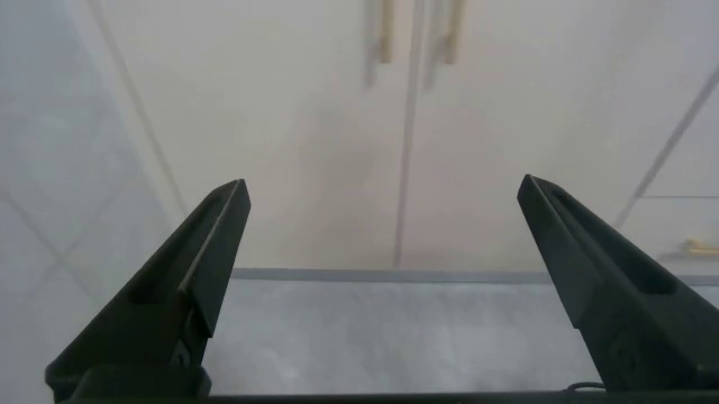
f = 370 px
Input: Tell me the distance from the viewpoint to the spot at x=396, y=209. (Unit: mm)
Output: 621 millimeters
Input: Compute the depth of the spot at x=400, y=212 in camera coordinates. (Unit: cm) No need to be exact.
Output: 63 centimeters
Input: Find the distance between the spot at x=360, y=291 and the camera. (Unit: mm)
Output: 841 millimeters
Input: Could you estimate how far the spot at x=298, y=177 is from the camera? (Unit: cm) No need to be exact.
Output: 58 centimeters
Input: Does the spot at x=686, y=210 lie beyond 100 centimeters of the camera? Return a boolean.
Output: false
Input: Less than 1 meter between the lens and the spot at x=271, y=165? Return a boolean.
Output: true
